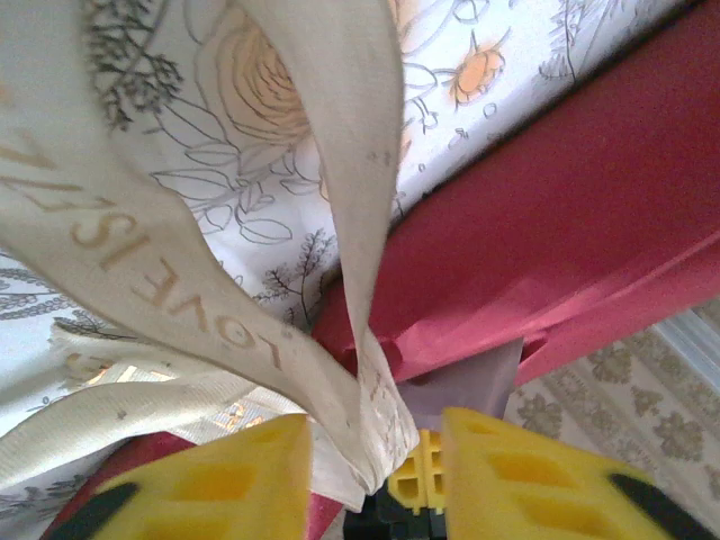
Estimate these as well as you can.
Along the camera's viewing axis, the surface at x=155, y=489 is 63 millimetres out.
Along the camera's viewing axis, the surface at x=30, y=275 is 80 millimetres out.
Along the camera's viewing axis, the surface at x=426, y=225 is 141 millimetres out.
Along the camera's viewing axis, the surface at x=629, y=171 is 116 millimetres out.
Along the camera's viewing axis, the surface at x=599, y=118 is 125 millimetres out.
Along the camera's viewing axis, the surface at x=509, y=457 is 71 millimetres out.
